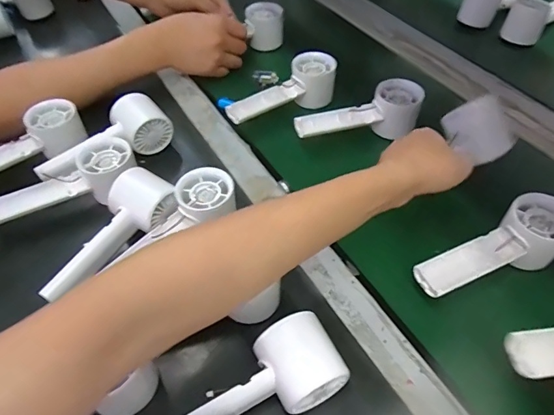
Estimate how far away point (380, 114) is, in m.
0.507
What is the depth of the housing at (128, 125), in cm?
50.6
